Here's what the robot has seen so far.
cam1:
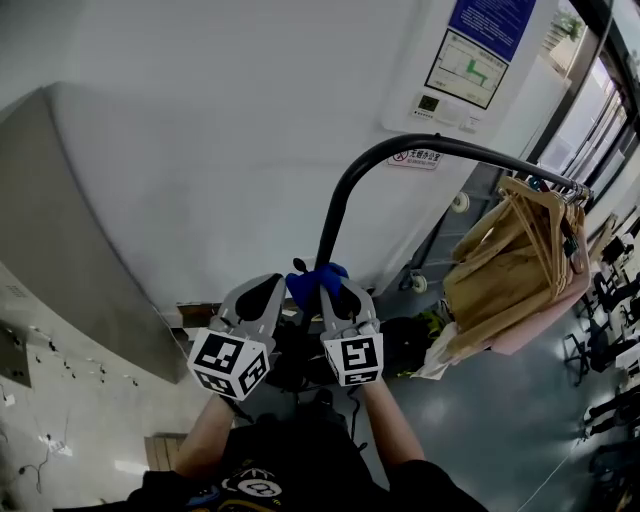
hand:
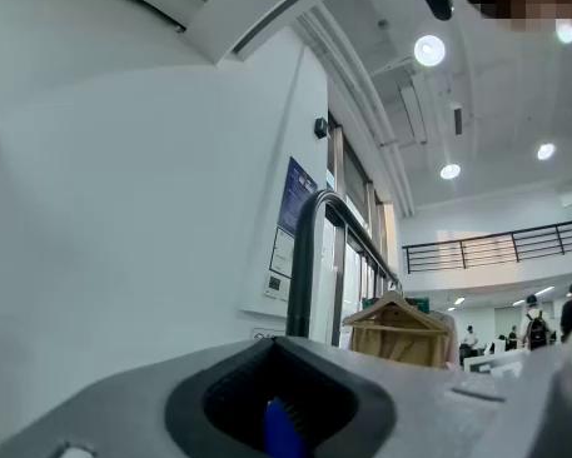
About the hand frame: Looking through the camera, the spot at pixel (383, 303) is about 27 in away.
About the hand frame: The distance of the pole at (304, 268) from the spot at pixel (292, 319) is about 2 in.
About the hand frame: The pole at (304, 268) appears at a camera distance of 8 in.
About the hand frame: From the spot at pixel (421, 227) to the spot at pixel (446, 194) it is 51 in.
